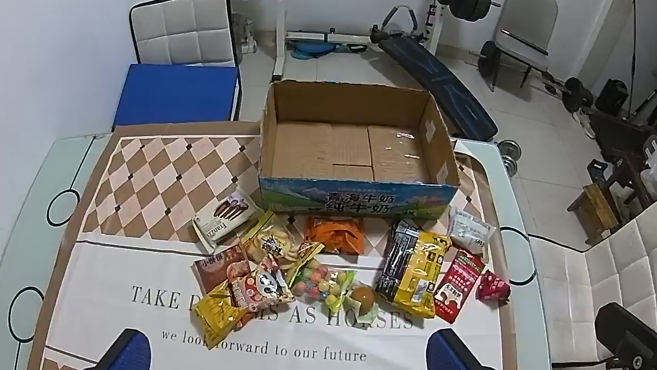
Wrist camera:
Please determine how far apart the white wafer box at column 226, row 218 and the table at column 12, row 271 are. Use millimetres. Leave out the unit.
527
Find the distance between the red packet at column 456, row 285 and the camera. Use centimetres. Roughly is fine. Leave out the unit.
53
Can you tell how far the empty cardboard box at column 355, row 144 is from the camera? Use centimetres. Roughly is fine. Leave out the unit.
69
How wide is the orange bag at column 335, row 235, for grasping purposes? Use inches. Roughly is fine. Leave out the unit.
2
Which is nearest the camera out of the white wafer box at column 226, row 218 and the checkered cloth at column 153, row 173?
white wafer box
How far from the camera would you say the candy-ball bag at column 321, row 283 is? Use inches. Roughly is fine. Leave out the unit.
21
